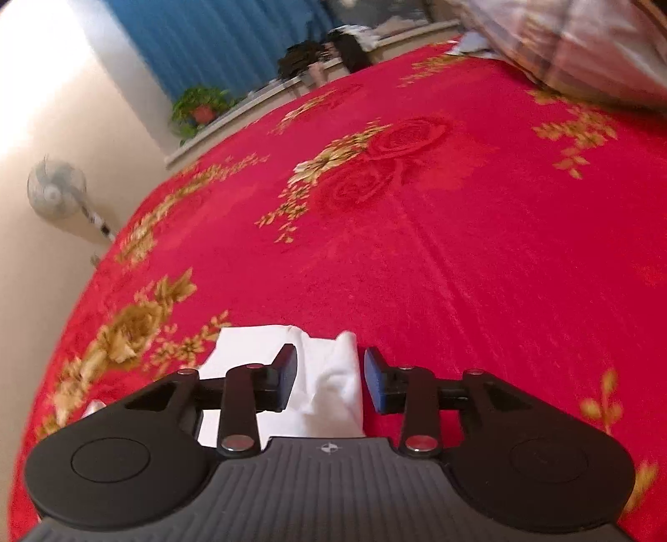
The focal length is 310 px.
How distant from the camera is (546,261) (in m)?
0.205

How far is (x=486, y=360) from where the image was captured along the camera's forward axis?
17.9 cm

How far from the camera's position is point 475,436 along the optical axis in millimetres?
56

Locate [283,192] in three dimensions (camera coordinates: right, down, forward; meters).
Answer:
(-0.078, -0.145, 0.504)

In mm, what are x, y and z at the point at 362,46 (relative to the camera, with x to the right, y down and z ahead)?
(179, -1266, 1346)

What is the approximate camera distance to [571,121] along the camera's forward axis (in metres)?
0.310

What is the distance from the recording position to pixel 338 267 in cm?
30.8

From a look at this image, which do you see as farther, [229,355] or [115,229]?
[115,229]

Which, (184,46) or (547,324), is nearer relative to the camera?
(547,324)

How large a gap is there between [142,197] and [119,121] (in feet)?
1.784

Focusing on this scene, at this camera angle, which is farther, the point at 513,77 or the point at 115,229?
the point at 115,229

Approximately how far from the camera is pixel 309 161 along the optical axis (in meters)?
0.557

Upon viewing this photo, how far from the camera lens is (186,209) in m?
0.732

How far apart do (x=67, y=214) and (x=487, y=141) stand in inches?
85.17

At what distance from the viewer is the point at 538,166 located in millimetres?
283

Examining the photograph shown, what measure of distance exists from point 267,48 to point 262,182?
6.257 feet

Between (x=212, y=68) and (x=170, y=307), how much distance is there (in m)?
2.220
